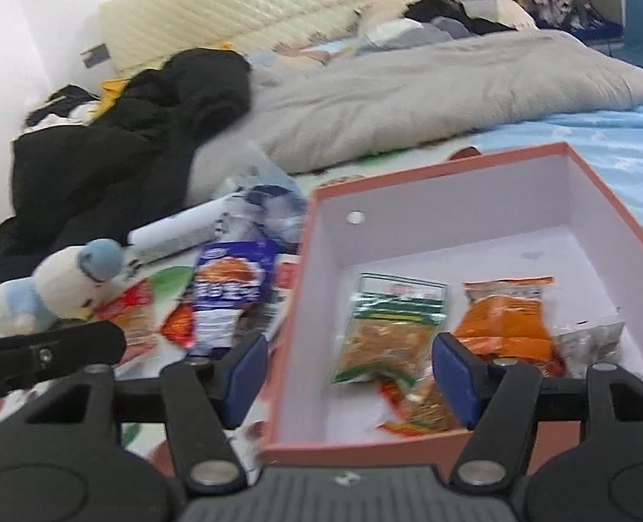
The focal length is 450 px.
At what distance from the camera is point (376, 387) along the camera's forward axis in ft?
1.349

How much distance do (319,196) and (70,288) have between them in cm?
39.1

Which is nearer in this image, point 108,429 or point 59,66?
point 108,429

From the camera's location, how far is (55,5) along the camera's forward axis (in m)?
1.729

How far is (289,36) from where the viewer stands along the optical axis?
179.1 centimetres

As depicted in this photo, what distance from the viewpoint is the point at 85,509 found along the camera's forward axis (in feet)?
0.153

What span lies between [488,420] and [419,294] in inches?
16.07

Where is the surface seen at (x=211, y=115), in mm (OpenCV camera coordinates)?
(-213, -276, 820)

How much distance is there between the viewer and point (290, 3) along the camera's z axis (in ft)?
5.626

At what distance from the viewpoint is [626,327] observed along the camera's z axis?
36.1cm

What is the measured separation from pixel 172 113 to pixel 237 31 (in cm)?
111.4

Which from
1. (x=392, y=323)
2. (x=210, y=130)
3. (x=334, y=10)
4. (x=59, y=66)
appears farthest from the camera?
(x=59, y=66)

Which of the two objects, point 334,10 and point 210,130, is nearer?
point 210,130

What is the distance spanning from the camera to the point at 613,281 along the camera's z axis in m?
0.384

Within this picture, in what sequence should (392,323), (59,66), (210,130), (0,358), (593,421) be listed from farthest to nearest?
(59,66), (210,130), (392,323), (0,358), (593,421)

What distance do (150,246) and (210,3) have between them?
1504 millimetres

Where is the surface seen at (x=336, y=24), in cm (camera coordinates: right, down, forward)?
(5.4, -101.2, 175.7)

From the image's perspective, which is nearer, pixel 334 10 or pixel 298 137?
pixel 298 137

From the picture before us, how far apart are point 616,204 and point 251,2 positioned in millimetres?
1824

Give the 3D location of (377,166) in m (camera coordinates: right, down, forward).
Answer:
(0.096, -0.164, 0.769)

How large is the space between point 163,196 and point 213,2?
1.364 m

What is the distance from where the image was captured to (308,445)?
0.251m

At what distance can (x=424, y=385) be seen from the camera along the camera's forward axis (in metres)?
0.371
